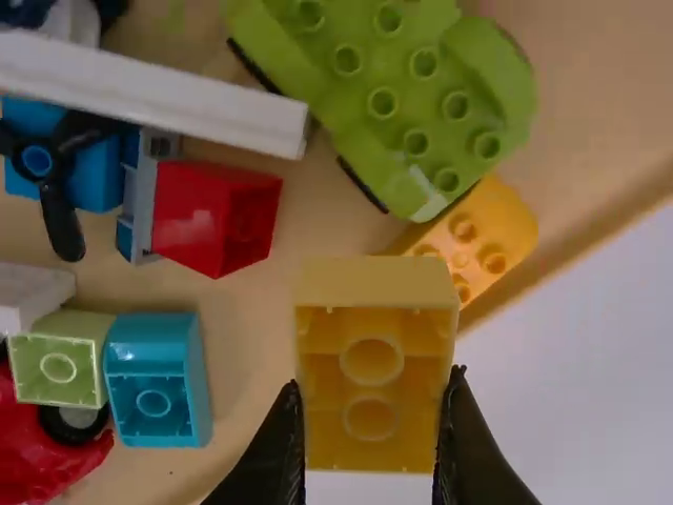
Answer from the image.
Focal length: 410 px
<question>Straight-line distance, the spot at pixel (x=263, y=75) to the spot at pixel (x=163, y=215) in centimeters? Format: JSON</question>
<answer>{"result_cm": 5.6}</answer>
<question>Straight-line distance, the spot at pixel (x=251, y=214) to the spot at pixel (x=63, y=277) in centimeters? Format: JSON</question>
<answer>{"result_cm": 8.9}</answer>
<question>Straight-line distance, the spot at pixel (x=322, y=144) to the spot at pixel (x=162, y=321) in centimeters? Format: JSON</question>
<answer>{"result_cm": 9.4}</answer>
<question>Which one's nearer, the spot at pixel (x=588, y=282) or the spot at pixel (x=251, y=214)? Format: JSON</question>
<answer>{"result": "spot at pixel (x=251, y=214)"}</answer>
<question>How far back from the lens is the spot at pixel (x=162, y=321) in centimeters? Format: JSON</question>
<answer>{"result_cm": 16.4}</answer>
<question>camera to the spot at pixel (x=163, y=215) distance pls
[centimeters] Format: JSON</question>
<answer>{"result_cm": 13.6}</answer>
<question>closest to cam between the spot at pixel (x=263, y=75) and the spot at pixel (x=63, y=277)? Format: JSON</question>
<answer>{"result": "spot at pixel (x=263, y=75)"}</answer>
